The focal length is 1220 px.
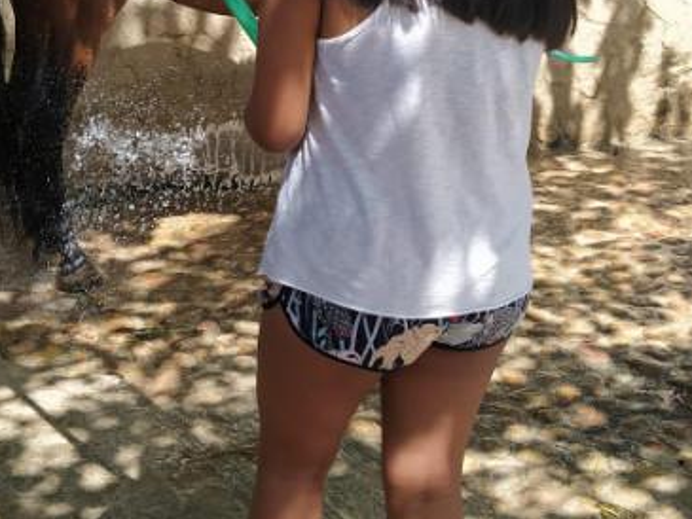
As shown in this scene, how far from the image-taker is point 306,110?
1728 mm

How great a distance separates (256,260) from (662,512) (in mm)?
1901

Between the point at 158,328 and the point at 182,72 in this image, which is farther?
the point at 182,72

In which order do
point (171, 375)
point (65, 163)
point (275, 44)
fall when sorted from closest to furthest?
point (275, 44), point (171, 375), point (65, 163)

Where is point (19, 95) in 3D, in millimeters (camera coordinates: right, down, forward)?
(-1056, -530, 3859)

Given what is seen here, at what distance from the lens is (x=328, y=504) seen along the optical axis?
291 cm

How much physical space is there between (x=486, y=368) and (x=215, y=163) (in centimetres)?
335

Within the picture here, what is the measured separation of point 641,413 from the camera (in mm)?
3368

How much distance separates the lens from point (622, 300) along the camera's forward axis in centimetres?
411

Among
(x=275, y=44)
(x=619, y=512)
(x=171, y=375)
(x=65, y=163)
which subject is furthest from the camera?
(x=65, y=163)

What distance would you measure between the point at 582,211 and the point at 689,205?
0.45 m

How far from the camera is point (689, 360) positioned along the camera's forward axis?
3678 mm

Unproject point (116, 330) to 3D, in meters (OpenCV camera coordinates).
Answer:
(-0.73, 0.22, 3.83)

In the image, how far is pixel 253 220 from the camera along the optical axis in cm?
483

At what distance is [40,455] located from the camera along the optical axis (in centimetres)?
308

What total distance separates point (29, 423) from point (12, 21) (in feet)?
6.07

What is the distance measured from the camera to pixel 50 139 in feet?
12.9

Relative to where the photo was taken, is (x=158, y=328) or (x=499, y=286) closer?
(x=499, y=286)

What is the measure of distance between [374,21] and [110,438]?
72.6 inches

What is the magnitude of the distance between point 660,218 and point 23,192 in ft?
8.13

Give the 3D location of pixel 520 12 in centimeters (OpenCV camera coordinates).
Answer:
(24, -34, 167)

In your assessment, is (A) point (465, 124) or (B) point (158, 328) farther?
(B) point (158, 328)

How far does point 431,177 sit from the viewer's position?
1719 mm
